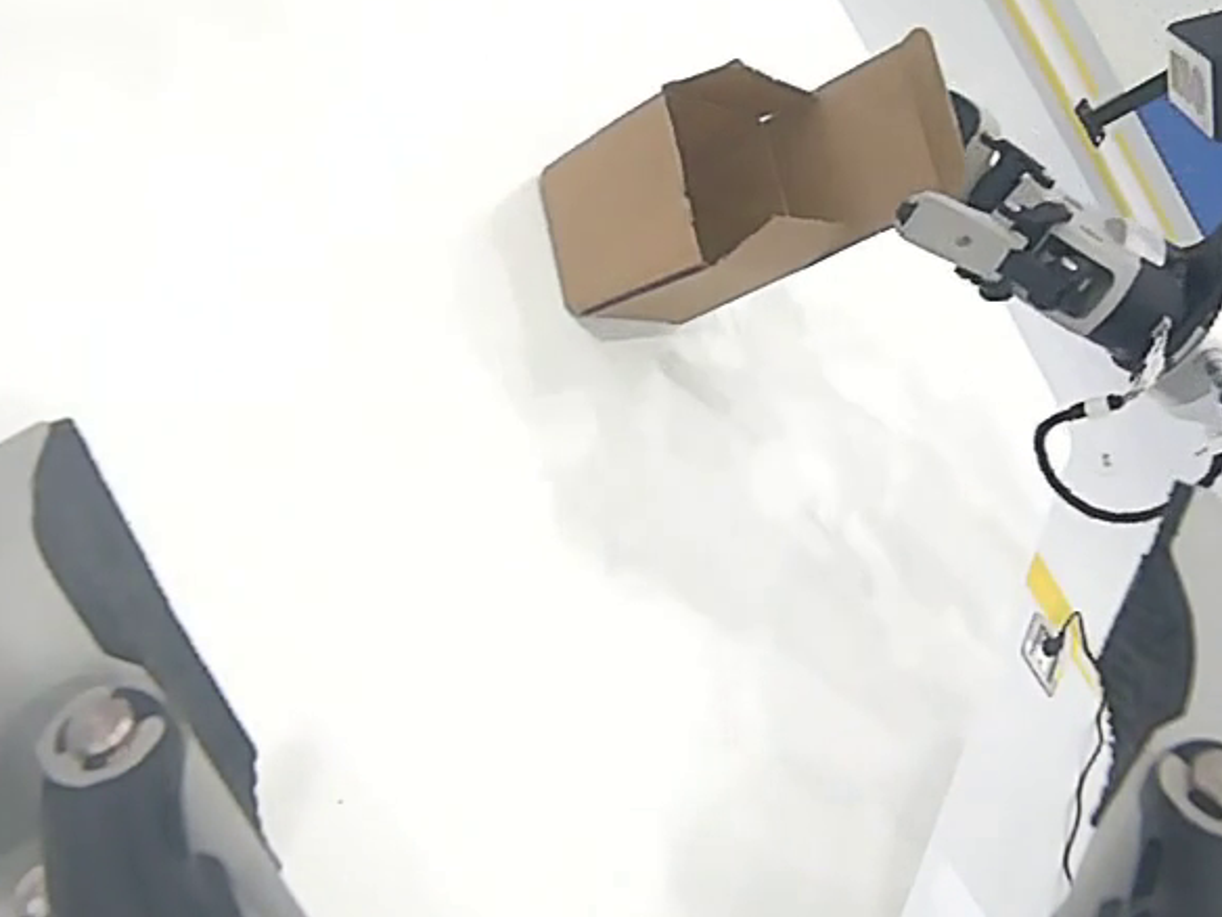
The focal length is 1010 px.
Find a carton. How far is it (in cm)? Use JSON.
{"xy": [624, 220], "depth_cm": 45.4}
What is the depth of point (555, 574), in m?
0.43
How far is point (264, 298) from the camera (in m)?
0.37
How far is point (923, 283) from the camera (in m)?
0.76
